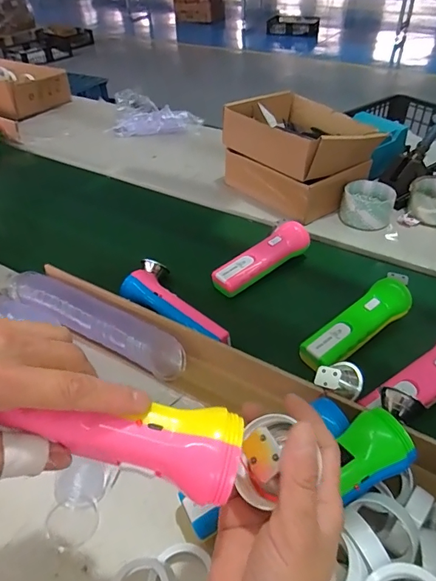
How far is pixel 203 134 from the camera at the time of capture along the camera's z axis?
1.063m

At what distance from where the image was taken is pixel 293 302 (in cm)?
57.6

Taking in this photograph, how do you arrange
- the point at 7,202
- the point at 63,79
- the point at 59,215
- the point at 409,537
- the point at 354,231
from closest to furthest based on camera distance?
the point at 409,537
the point at 354,231
the point at 59,215
the point at 7,202
the point at 63,79

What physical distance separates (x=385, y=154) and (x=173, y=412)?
753 millimetres

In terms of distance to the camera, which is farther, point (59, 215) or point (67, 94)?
point (67, 94)

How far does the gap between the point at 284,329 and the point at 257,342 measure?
40mm

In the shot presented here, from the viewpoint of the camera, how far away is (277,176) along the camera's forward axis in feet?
2.362

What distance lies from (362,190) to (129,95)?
0.781 metres

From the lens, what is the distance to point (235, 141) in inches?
30.36

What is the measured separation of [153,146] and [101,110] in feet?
0.887

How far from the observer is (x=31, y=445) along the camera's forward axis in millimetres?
224

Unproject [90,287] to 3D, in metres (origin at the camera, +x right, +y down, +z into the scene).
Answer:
(-0.158, -0.004, 0.534)

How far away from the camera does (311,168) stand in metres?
0.668

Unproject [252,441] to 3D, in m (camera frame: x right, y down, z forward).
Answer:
(0.021, 0.088, 0.252)

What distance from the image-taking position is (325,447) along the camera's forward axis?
0.866ft

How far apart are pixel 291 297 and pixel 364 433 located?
25.5cm

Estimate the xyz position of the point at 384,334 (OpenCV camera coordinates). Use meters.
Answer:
(0.210, 0.055, 0.537)

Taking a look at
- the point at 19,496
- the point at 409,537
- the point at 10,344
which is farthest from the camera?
the point at 19,496

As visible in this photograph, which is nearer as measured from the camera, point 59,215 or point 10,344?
point 10,344

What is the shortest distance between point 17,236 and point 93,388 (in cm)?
71.1

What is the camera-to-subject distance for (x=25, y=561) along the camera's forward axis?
1.187ft

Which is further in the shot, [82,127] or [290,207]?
[82,127]

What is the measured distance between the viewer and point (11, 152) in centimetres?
102.5
